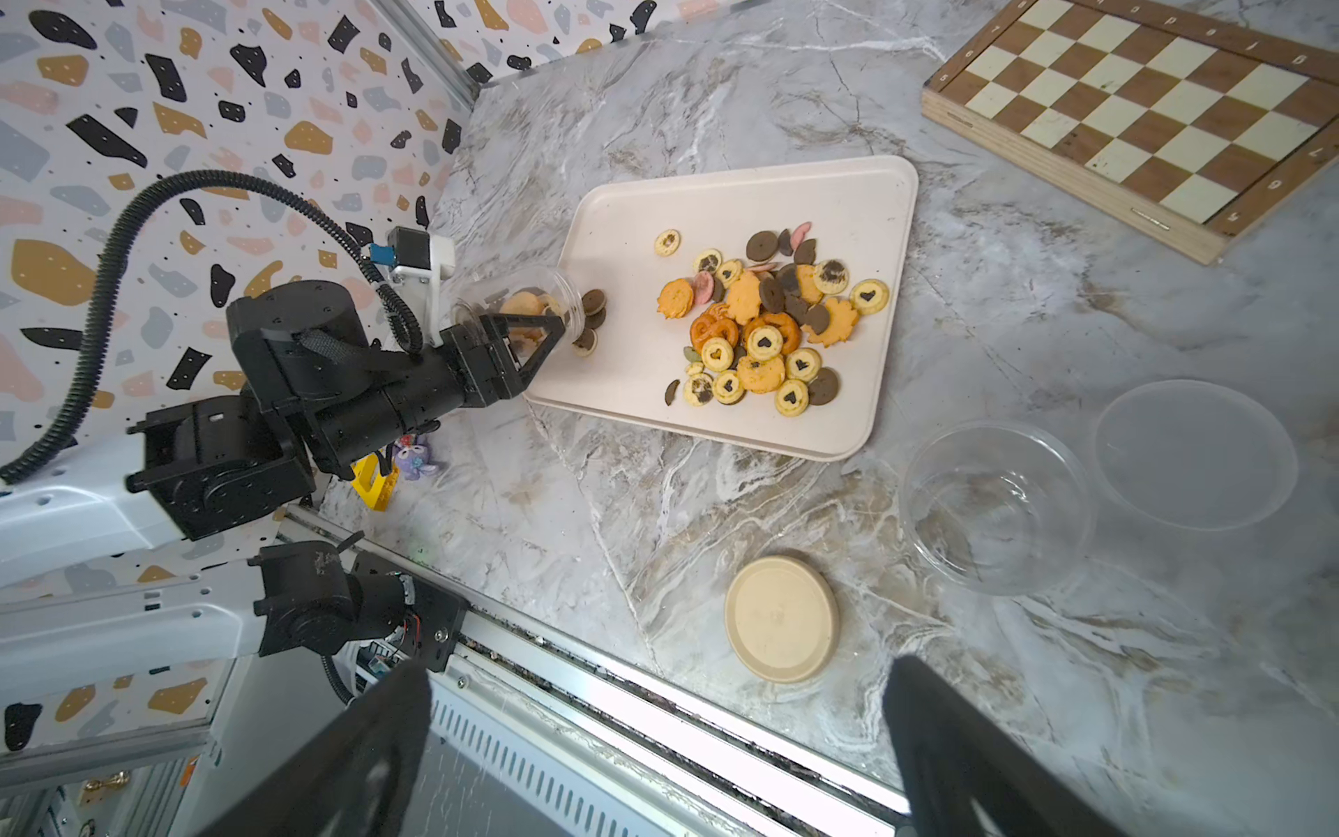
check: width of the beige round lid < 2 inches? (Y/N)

N

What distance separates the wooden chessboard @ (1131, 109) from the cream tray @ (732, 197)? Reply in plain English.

approx 12 inches

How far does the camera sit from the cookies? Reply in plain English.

I'd say 17 inches.

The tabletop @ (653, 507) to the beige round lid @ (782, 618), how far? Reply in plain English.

roughly 6 inches

